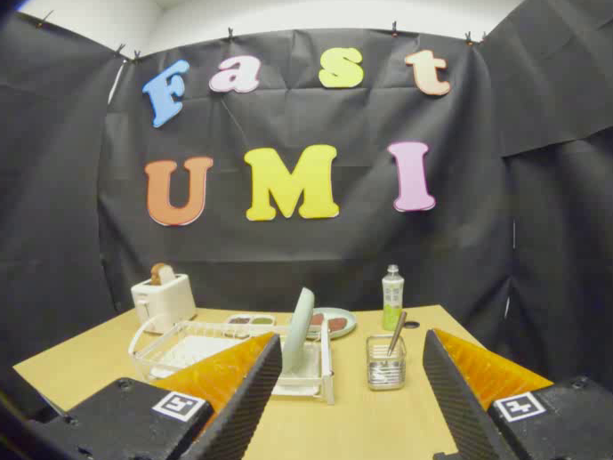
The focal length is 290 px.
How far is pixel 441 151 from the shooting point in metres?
0.996

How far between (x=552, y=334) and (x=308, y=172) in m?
1.155

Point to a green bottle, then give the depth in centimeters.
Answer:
(392, 298), 74.7 centimeters

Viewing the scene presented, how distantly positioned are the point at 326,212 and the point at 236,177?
1.257ft

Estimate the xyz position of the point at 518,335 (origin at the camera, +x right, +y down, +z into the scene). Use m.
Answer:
(0.840, 0.519, 0.859)

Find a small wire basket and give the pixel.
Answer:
(386, 366)

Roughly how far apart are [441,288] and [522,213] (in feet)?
1.578

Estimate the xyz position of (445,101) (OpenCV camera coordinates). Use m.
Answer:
(0.561, -0.626, 0.989)

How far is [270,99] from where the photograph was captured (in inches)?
41.59

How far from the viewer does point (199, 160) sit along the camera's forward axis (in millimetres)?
1082

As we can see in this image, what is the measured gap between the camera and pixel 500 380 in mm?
75

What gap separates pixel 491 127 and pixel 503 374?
125.8 cm

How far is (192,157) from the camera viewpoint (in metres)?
1.081

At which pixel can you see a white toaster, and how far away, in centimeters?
(163, 301), 74.6 centimeters

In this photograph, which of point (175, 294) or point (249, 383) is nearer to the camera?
point (249, 383)

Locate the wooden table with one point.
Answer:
(330,439)

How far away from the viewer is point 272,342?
0.136m

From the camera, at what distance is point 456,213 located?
1020 millimetres

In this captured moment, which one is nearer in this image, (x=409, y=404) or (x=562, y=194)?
(x=409, y=404)

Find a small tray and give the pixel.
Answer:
(251, 321)

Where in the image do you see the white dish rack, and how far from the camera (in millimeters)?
[171, 350], 612 millimeters

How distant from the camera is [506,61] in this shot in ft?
2.467

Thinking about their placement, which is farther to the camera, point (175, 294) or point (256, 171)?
point (256, 171)
